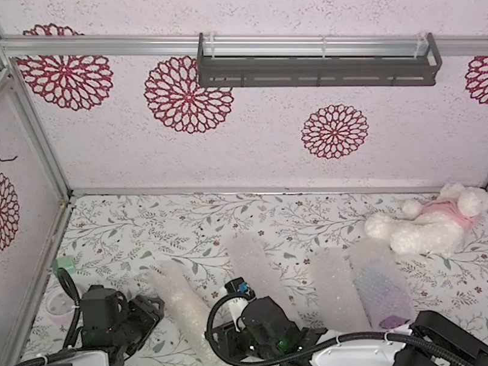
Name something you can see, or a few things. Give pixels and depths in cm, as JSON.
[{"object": "bubble wrapped purple vase", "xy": [384, 290], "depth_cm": 93.0}, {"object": "white pink plush toy", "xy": [429, 228], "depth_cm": 101.0}]
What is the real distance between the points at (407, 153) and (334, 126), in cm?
22.2
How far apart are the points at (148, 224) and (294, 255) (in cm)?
38.7
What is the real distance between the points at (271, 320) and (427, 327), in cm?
24.5
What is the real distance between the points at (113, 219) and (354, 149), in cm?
66.3
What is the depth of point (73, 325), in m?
0.738
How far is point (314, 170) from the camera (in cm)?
123.8
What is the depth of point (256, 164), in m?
1.219
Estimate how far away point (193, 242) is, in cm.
112.3
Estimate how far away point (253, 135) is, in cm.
114.8
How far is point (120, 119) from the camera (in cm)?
110.1
